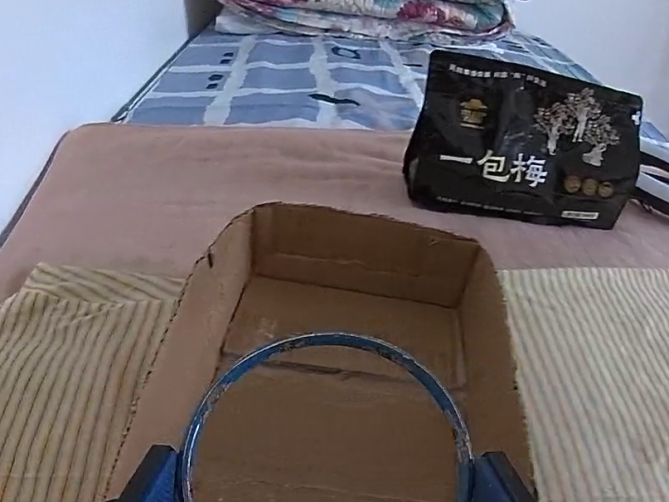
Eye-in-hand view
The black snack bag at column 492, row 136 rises thirteen centimetres from the bed.
